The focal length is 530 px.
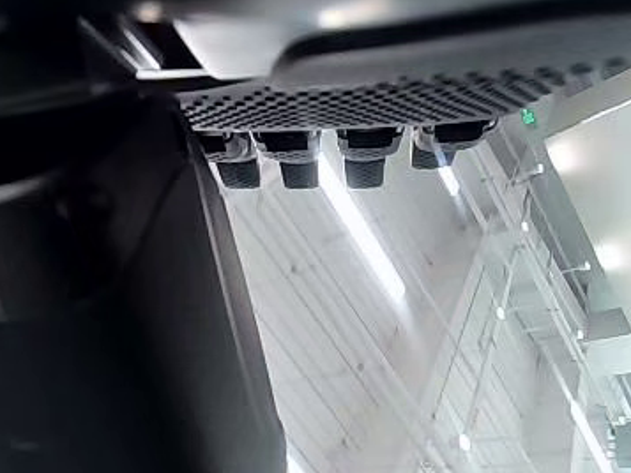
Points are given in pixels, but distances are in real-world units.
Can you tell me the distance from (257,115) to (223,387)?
0.04m

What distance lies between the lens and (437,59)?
0.06 meters

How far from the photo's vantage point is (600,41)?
0.189ft

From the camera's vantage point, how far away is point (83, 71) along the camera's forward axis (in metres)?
0.05

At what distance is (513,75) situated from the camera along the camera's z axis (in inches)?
2.72

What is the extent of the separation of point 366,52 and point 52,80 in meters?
0.03

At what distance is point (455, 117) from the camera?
0.298 feet

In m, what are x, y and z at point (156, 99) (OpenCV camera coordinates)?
(-0.020, -0.017, 0.067)

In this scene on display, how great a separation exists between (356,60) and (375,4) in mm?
11

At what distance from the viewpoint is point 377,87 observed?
74mm

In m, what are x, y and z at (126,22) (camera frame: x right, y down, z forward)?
(-0.018, -0.021, 0.053)

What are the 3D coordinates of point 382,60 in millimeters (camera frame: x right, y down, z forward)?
(8, -20, 62)

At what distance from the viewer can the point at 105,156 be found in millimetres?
53

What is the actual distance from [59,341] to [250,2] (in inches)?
1.40

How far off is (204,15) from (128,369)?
0.04 metres

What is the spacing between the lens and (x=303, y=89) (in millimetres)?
71

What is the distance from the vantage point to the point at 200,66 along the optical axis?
6.4 centimetres
